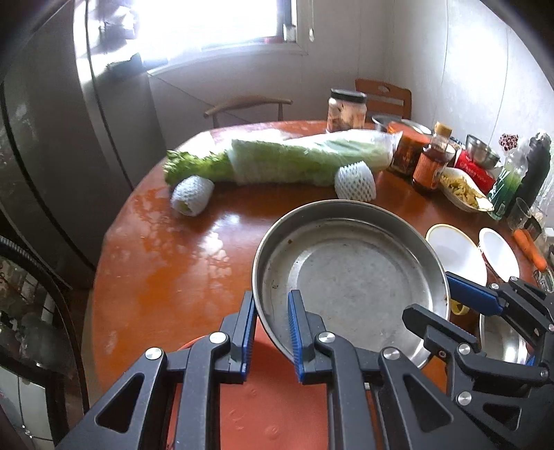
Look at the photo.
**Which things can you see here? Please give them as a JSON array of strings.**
["table", "steel pan", "leafy green vegetable in clear plastic", "white bumpy objects", "jar with a dark lid", "bottles", "white bowls", "chairs", "window", "black gripper"]

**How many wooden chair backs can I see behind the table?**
There are two chair backs behind the table.

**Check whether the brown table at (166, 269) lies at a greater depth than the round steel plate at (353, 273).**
yep

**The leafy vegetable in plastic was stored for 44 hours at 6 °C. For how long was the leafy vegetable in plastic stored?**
44 hours

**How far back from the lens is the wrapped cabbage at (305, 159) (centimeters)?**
about 30.0 cm

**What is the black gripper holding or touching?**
It is holding a round, shallow steel pan by its rim.

